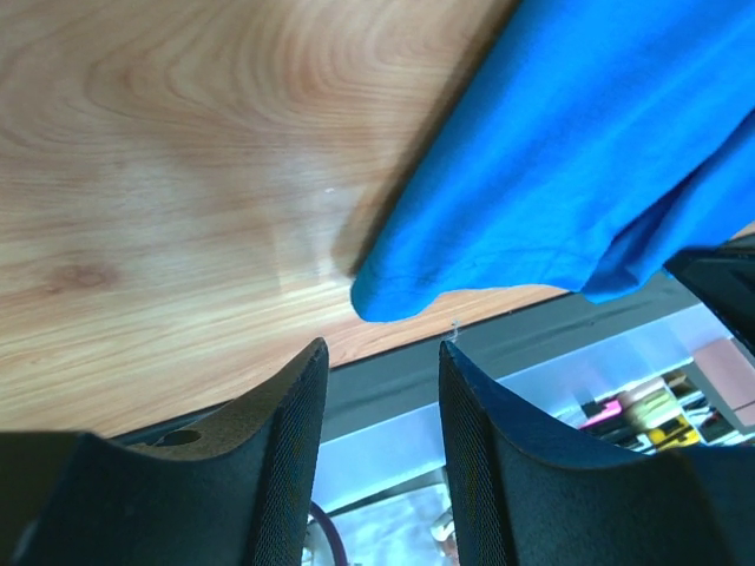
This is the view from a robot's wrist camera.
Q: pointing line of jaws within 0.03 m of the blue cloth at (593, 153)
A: nope
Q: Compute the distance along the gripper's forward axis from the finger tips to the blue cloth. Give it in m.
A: 0.046
